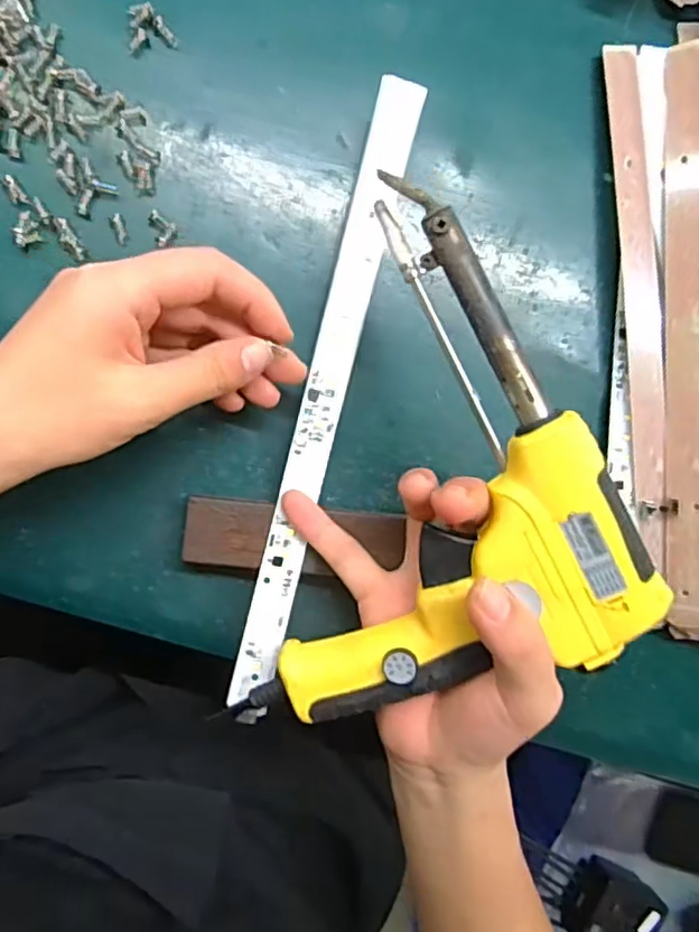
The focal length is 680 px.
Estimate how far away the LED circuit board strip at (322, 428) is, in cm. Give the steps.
Endpoints: (404, 77), (247, 693)
Physical size ≈ 28.0 cm
Apparent size = sqrt((404 - 247)^2 + (693 - 77)^2) = 636 px
Depth = focal length * physical size / apparent size = 680 * 28.0 / 636 = 29.9 cm
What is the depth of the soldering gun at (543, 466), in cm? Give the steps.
Endpoints: (384, 171), (384, 706)
Physical size ≈ 20.3 cm
Apparent size = 706 - 171 = 535 px
Depth = focal length * physical size / apparent size = 680 * 20.3 / 535 = 25.8 cm
